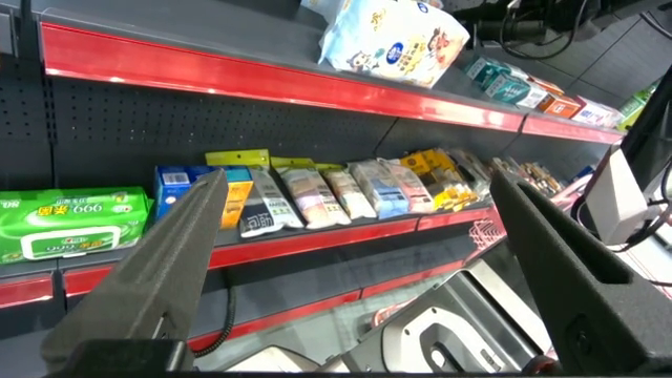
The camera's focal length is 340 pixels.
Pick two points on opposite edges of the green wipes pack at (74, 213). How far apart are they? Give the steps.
True span ~ 10.9 cm
Opposite edges: (73, 189), (76, 254)
Span in the image = sqrt((76 - 73)**2 + (254 - 189)**2) = 65 px
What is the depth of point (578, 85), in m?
1.424
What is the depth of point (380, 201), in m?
0.958
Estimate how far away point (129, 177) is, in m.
0.747
